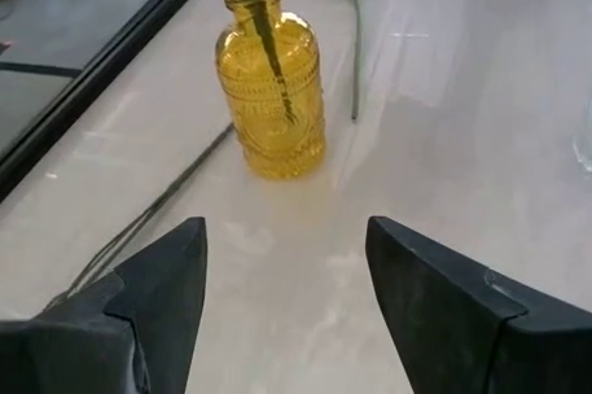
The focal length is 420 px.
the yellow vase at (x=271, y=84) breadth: 5.9 cm
